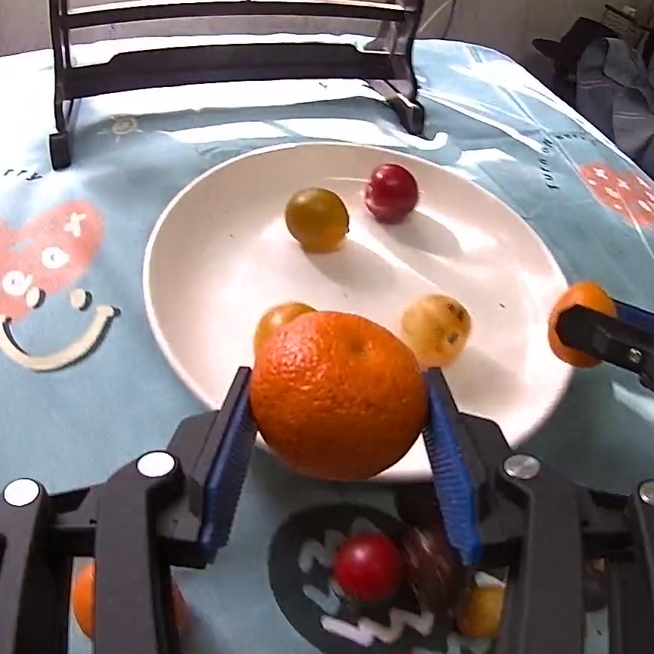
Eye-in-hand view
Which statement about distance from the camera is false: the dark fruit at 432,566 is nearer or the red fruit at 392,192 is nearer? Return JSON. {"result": "the red fruit is nearer"}
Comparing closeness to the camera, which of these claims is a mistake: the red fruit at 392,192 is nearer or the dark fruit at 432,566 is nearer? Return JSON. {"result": "the red fruit is nearer"}
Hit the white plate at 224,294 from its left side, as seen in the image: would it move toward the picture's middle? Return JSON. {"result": "yes"}
